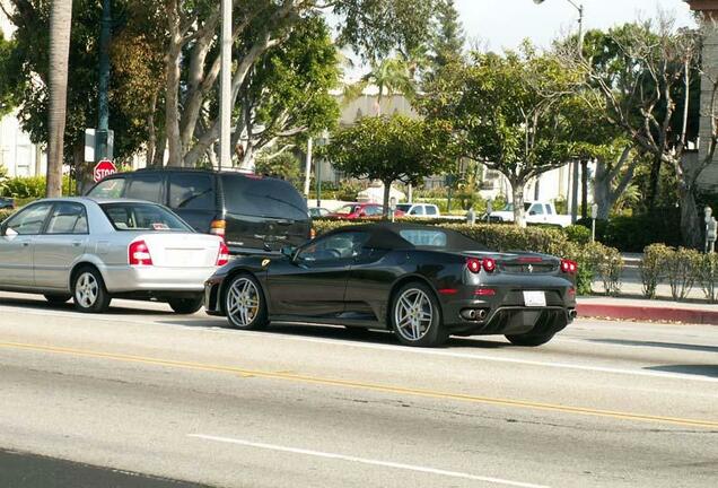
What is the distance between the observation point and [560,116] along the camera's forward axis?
4666 cm

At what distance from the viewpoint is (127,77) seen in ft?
129

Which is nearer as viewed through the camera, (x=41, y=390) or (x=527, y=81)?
(x=41, y=390)

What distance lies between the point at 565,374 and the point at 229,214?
9931 mm

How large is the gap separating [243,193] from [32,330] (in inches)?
261

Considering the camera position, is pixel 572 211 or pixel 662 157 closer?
pixel 662 157

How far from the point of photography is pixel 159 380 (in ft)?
39.0

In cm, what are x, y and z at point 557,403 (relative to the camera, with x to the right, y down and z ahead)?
(160, 129, 1083)

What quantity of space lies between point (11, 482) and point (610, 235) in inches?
1641

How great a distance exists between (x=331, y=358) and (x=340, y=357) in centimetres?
14

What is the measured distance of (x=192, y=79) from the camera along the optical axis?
127 ft

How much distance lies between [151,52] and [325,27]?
398 inches

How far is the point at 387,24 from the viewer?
40.0 meters

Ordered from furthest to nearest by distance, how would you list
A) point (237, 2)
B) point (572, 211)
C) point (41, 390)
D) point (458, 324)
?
point (572, 211), point (237, 2), point (458, 324), point (41, 390)

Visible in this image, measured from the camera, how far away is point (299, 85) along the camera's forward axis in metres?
49.7

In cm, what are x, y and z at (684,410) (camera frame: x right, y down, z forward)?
(257, 132, 1058)

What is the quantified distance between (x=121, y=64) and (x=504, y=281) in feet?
83.8

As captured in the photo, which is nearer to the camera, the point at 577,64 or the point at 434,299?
the point at 434,299

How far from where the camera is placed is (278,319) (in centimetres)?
1588

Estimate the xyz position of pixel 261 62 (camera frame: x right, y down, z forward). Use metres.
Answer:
(-3.57, -6.63, 48.94)

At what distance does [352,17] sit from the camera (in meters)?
40.0

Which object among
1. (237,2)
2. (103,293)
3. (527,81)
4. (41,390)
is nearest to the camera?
(41,390)

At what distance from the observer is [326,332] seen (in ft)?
53.4
